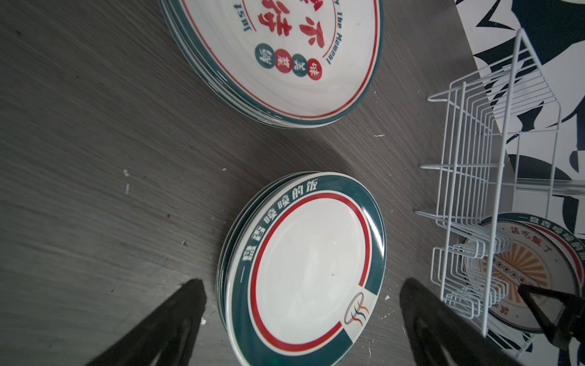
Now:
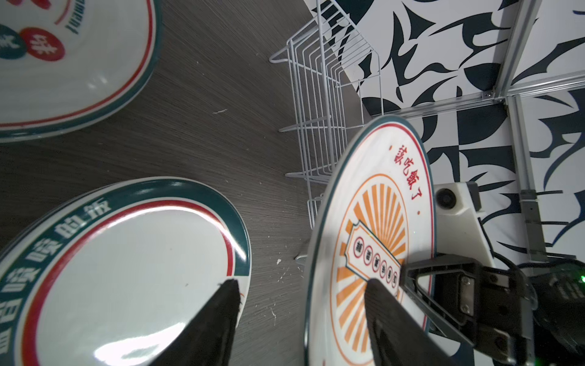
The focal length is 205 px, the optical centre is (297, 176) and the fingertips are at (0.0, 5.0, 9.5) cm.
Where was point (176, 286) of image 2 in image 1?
[327, 271]
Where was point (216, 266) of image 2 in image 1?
[354, 270]
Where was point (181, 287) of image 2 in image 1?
[329, 275]
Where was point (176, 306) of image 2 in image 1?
[322, 288]
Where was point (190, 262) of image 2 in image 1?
[338, 255]
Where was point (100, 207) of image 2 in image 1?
[312, 185]
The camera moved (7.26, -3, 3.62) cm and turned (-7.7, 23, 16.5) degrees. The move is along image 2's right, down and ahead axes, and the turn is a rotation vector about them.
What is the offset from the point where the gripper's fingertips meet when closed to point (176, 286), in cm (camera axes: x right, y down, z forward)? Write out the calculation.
In image 1: (327, 271)
Lens distortion: small
Without the rotation = (327, 271) rotated by (7.7, -23, -16.5) degrees = (266, 239)
Parallax in x = 266 - 176 = 90 px
Pixels from centre = 266 - 297 = -31 px
Depth = (focal length · move right - pixels from centre · move ahead) / parallax = (205 · 7.26 - (-31) · 3.62) / 90 = (1488.3 - (-112.22)) / 90 = 1600.52 / 90 = 17.8 cm
Right of the camera ≈ -10.6 cm
Down from the camera ≈ 9.0 cm
Offset = (right, down, depth) - fingertips = (-10.6, 9.0, 17.8) - (0.0, 5.0, 9.5) = (-10.6, 4.0, 8.3) cm
Between the fingers? no
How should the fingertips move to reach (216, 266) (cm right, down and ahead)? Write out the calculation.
In image 1: (354, 270)
Lens distortion: small
Without the rotation = (354, 270) rotated by (7.7, -23, -16.5) degrees = (289, 228)
Parallax in x = 289 - 216 = 73 px
Pixels from centre = 289 - 297 = -8 px
Depth = (focal length · move right - pixels from centre · move ahead) / parallax = (205 · 7.26 - (-8) · 3.62) / 73 = (1488.3 - (-28.96)) / 73 = 1517.26 / 73 = 20.8 cm
Right of the camera ≈ -8.3 cm
Down from the camera ≈ 8.6 cm
Offset = (right, down, depth) - fingertips = (-8.3, 8.6, 20.8) - (0.0, 5.0, 9.5) = (-8.3, 3.6, 11.3) cm
Between the fingers? no
